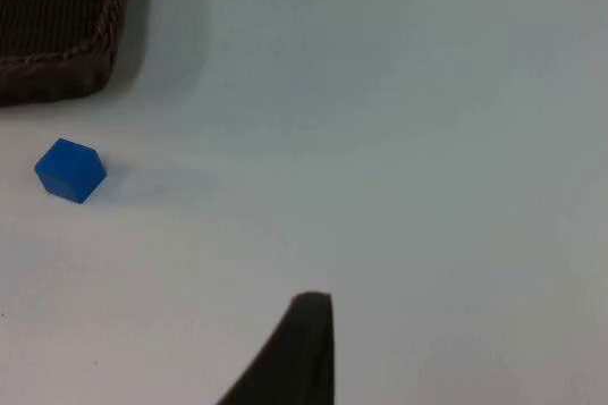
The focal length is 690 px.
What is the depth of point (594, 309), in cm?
42.0
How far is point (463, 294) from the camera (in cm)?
42.7
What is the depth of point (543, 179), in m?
0.48
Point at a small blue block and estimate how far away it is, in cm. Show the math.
Pixel: (72, 171)
Edge pixels: (49, 151), (93, 190)
Size in pixels = sqrt((93 - 49)^2 + (190 - 151)^2) = 59 px
Real size: about 3.9 cm
Depth = focal length * real size / size in pixels = 690 * 3.9 / 59 = 45.6 cm
